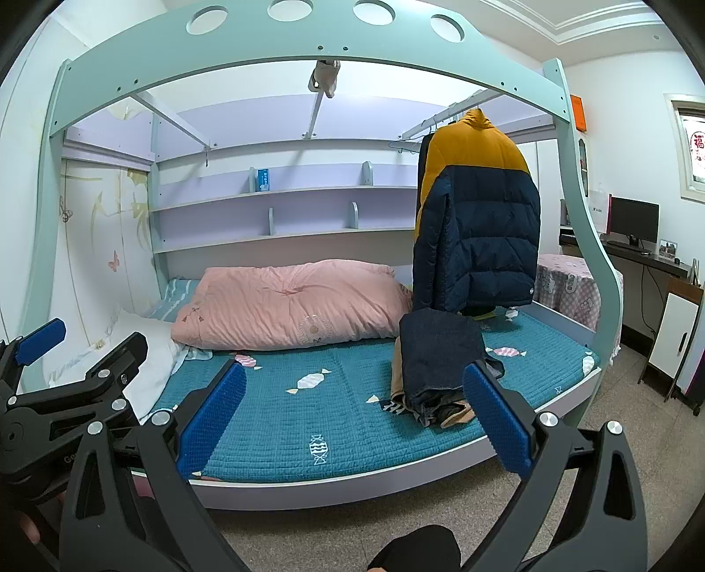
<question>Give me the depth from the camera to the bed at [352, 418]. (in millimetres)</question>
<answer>665</answer>
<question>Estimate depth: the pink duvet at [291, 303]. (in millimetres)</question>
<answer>1024</answer>
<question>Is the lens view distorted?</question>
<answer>Yes, wide-angle fisheye distortion</answer>
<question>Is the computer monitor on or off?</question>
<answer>It looks off</answer>
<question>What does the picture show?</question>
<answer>A robot's grippers are in front of a bed with a teal fish-patterned cover, a pink duvet, a hanging jacket and some folded clothes, with a desk off to the right.</answer>
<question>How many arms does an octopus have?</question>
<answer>An octopus has eight arms.</answer>
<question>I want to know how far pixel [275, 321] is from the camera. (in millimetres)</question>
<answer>974</answer>
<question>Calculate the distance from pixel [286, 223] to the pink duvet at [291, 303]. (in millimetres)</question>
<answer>606</answer>
